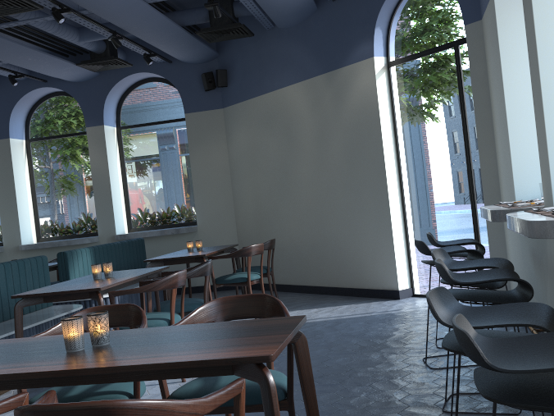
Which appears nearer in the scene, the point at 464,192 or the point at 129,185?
the point at 464,192

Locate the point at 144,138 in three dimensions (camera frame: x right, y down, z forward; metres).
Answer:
(-2.09, -1.10, 11.49)

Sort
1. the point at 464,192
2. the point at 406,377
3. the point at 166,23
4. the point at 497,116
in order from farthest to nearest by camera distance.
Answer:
the point at 166,23 > the point at 464,192 > the point at 497,116 > the point at 406,377

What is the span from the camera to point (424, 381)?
14.8 feet

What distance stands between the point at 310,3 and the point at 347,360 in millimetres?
4596

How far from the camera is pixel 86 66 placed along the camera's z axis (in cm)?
1031

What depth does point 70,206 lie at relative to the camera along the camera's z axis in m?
11.8

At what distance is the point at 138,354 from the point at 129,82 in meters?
9.40

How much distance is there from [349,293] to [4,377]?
6621mm

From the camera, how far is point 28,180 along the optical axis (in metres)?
11.8

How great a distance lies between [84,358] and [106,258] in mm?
6104

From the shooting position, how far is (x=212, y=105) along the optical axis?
10758mm

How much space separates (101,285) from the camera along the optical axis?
17.0ft

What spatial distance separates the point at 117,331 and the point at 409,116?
18.4 feet

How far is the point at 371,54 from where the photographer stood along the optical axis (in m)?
8.02

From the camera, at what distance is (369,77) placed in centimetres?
808

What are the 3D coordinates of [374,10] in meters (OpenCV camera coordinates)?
(1.05, -2.14, 7.91)

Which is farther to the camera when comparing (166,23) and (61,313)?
(166,23)

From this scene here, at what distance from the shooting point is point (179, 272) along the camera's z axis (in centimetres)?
524

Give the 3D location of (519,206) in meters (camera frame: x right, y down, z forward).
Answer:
(1.59, -0.01, 4.76)

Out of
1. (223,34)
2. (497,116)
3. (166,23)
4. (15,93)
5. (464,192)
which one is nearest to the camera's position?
(497,116)

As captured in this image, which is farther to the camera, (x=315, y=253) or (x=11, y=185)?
(x=11, y=185)

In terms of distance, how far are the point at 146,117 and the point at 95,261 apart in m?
3.93
